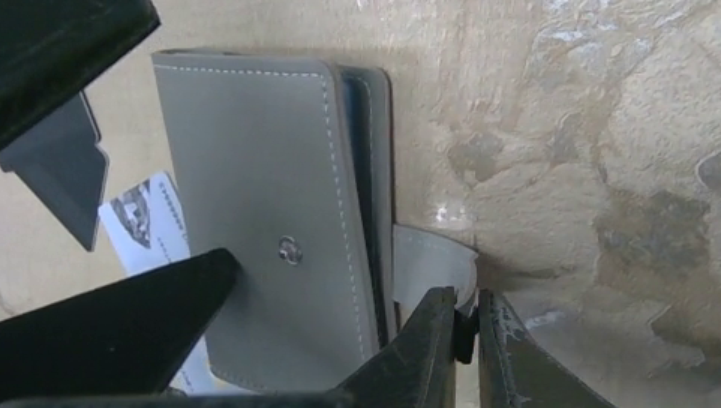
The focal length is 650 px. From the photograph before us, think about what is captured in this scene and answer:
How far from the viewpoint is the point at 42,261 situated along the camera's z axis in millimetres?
325

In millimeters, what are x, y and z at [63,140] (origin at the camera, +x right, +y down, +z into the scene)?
(-112, -25, 273)

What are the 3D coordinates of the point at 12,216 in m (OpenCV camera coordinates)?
(-0.156, 0.006, 0.329)

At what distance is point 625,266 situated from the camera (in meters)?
0.137

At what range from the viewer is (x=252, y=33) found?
189 millimetres

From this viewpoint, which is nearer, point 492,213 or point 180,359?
point 492,213

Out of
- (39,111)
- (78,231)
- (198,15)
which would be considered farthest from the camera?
(78,231)

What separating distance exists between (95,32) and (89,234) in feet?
0.613

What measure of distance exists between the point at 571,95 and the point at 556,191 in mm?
22

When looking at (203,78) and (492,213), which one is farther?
(203,78)

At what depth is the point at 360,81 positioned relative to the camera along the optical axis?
6.32 inches

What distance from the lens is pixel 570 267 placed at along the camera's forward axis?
0.146m

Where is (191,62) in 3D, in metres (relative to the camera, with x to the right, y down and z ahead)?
(-0.044, -0.038, 0.183)

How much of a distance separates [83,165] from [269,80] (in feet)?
0.444

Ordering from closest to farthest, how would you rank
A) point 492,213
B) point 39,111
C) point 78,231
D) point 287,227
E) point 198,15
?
point 39,111, point 492,213, point 287,227, point 198,15, point 78,231

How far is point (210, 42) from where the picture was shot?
20.2 centimetres

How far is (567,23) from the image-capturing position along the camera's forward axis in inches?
5.04

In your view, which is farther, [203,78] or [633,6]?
[203,78]

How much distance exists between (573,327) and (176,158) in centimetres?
12.5

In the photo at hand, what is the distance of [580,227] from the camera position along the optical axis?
14.1 centimetres

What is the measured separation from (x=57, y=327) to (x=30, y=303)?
0.179 meters

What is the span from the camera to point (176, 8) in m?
0.207

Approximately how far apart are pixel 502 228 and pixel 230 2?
3.96 inches
